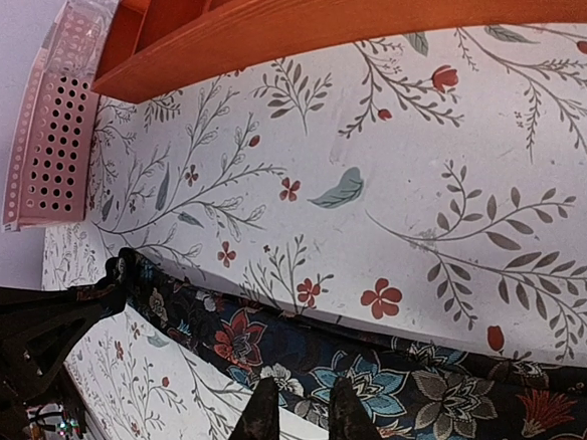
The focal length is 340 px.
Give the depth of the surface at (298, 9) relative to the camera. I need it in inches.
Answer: 5.0 inches
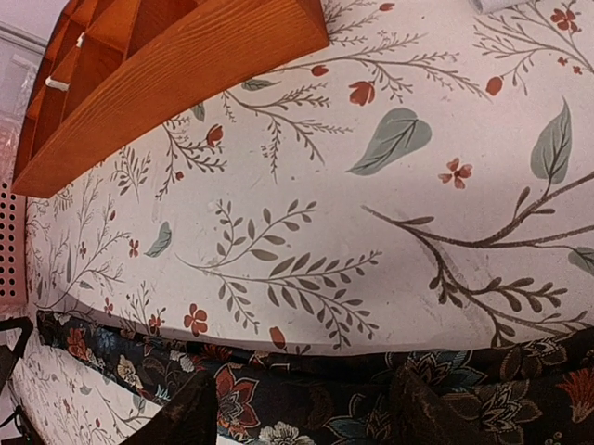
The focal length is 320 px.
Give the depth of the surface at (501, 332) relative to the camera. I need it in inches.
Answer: 3.3 inches
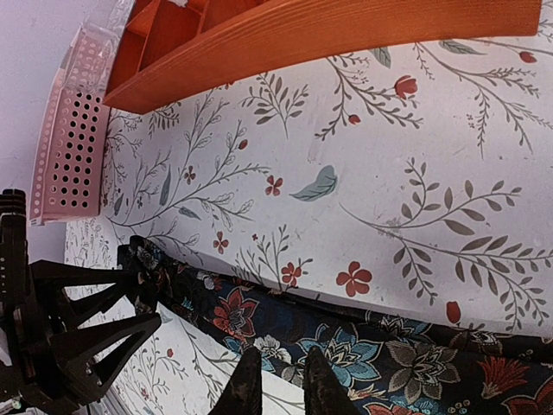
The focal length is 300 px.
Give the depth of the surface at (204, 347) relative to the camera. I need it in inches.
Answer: 7.6 inches
